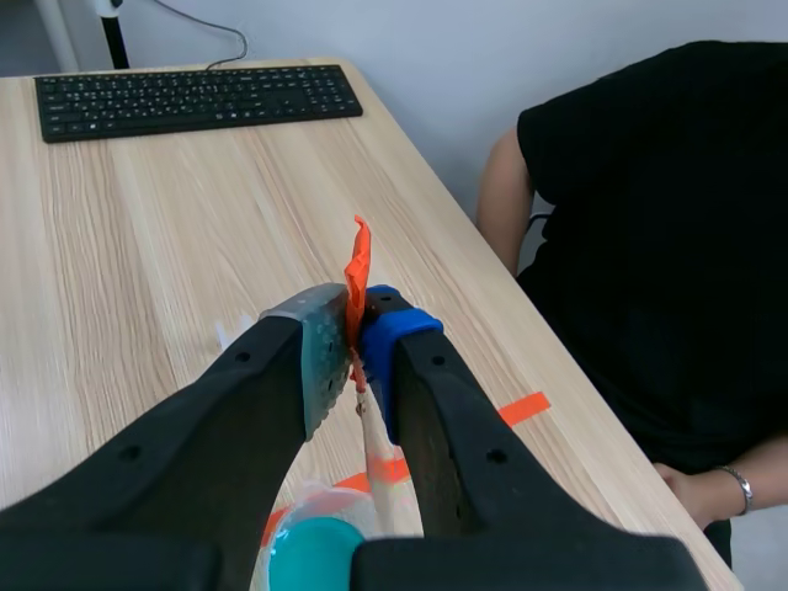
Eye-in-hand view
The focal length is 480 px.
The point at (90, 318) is 0.000 m above the table.
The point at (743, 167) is 0.178 m above the table.
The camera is 0.437 m above the table.
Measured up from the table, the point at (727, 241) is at 0.116 m.
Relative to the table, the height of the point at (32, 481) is 0.000 m.
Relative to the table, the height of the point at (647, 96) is 0.178 m.
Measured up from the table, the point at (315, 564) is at 0.032 m.
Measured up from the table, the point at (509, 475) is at 0.376 m.
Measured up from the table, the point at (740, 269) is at 0.102 m.
